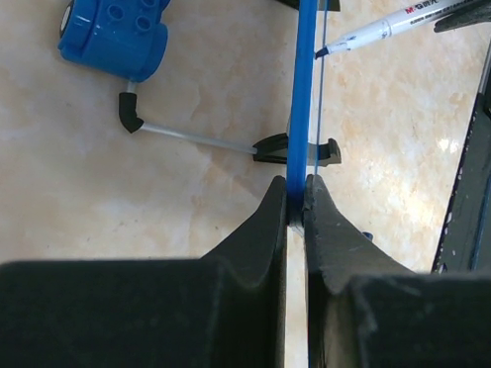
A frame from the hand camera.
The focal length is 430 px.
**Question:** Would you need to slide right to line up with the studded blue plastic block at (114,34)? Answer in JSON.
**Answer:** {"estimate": false}

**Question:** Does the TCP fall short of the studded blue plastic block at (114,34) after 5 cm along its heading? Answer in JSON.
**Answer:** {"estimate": true}

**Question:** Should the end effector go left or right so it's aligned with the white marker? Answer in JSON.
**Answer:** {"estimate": "right"}

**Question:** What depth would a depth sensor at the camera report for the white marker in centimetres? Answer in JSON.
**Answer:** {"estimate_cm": 19}

